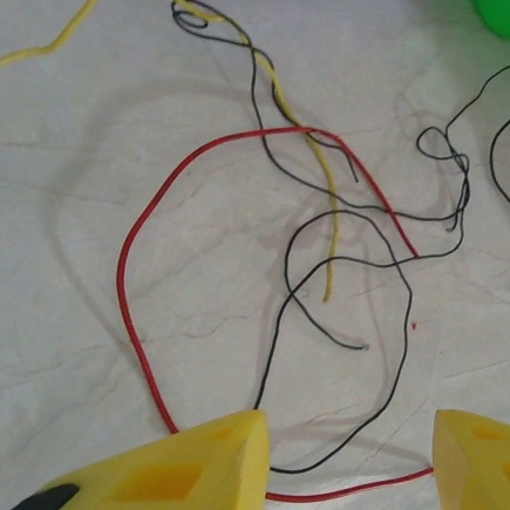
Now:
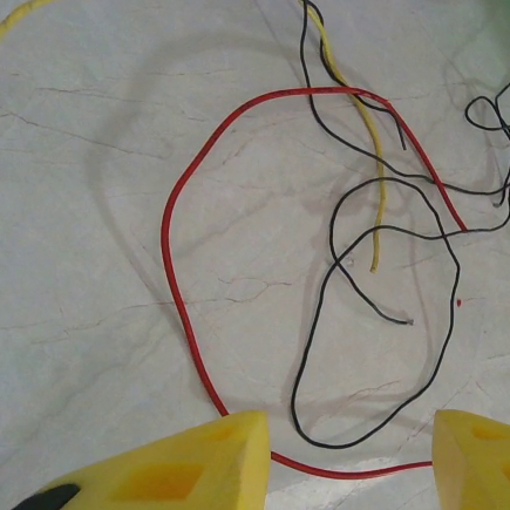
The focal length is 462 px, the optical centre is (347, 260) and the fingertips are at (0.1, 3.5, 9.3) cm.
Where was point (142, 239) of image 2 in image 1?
[99, 282]
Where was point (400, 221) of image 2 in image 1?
[353, 250]
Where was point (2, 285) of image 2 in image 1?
out of view
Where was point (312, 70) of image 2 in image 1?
[264, 112]
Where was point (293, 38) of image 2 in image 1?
[245, 82]
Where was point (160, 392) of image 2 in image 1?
[120, 428]
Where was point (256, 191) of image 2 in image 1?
[211, 230]
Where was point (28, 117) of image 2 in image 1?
out of view
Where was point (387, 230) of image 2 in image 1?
[340, 260]
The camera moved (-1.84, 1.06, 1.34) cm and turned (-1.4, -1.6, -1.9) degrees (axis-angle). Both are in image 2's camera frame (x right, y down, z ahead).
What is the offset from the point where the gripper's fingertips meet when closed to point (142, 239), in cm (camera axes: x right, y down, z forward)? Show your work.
Match in image 1: (99, 282)
Lens distortion: small
Without the rotation = (99, 282) rotated by (1.4, 1.6, 1.9) degrees = (115, 263)
Disparity in x = 115 - 142 = -27 px
Pixels from centre = 115 - 347 = -232 px
Depth = (focal length * move right - pixels from centre * move ahead) / disparity = (462 * (-1.84) - (-232) * 1.34) / (-27) = (-850.08 - (-310.88)) / (-27) = -539.2 / (-27) = 20.0 cm
Right of the camera = (x - centre x) * depth / focal length = (142 - 347) * 20.0 / 462 = -8.9 cm
Down from the camera = (y - centre y) * depth / focal length = (239 - 260) * 20.0 / 462 = -0.9 cm
Offset = (right, down, depth) - fingertips = (-8.9, -0.9, 20.0) - (0.1, 3.5, 9.3) = (-9.0, -4.4, 10.7) cm
Between the fingers? no
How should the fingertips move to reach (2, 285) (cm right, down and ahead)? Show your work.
Match in image 1: out of view, so can't triangulate
Depth: about 17.4 cm
Right of the camera: about -13.2 cm
Down from the camera: about 0.9 cm
Offset = (right, down, depth) - fingertips = (-13.2, 0.9, 17.4) - (0.1, 3.5, 9.3) = (-13.3, -2.6, 8.1) cm
Between the fingers? no
